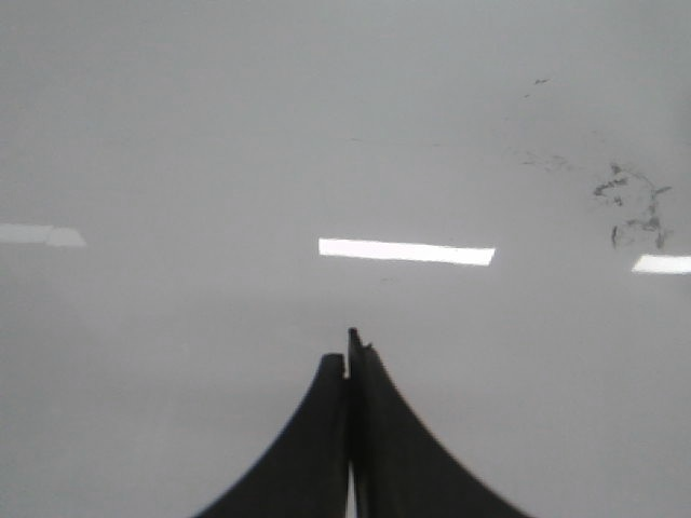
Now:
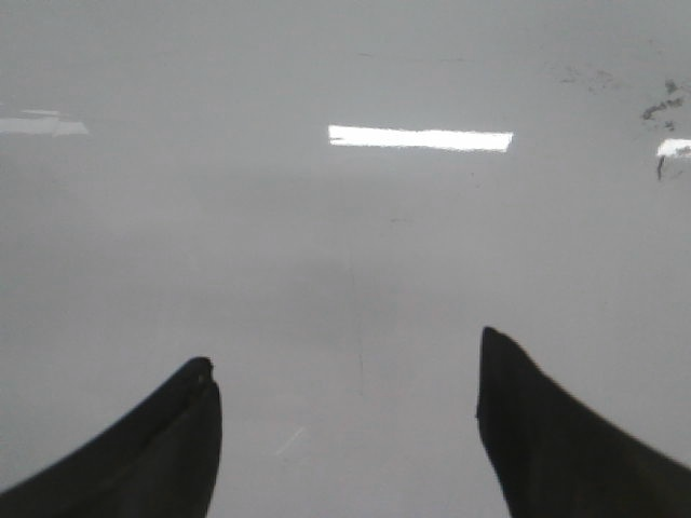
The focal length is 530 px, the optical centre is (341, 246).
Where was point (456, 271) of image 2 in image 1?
[439, 328]
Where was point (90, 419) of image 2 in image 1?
[79, 481]
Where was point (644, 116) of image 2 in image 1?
[595, 192]
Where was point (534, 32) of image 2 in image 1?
[498, 124]
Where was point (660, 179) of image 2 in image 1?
[615, 247]
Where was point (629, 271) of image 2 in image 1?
[597, 329]
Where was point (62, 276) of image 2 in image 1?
[69, 333]
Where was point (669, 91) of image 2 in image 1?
[615, 172]
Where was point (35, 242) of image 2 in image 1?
[47, 300]
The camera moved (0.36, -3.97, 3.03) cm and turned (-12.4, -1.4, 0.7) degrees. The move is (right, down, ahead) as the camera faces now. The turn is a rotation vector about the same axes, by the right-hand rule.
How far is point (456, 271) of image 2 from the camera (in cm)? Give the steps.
Same point in image 1: (439, 328)
Lens distortion: small
With the camera's turn undone = (439, 328) rotated by (12.4, 1.4, -0.7) degrees = (452, 211)
Shift in y = 211 - 271 = -60 px
Pixels from centre = 211 - 246 = -35 px
Depth = (focal length * move down - pixels from centre * move ahead) / shift = (530 * (-3.97) - (-35) * 3.03) / (-60) = (-2104.1 - (-106.05)) / (-60) = -1998.05 / (-60) = 33.3 cm
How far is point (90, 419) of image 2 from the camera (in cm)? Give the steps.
Same point in image 1: (79, 481)
Lens distortion: small
With the camera's turn undone = (79, 481) rotated by (12.4, 1.4, -0.7) degrees = (114, 355)
Shift in y = 355 - 419 = -64 px
Pixels from centre = 355 - 246 = 109 px
Depth = (focal length * move down - pixels from centre * move ahead) / shift = (530 * (-3.97) - 109 * 3.03) / (-64) = (-2104.1 - 330.27) / (-64) = -2434.37 / (-64) = 38.0 cm
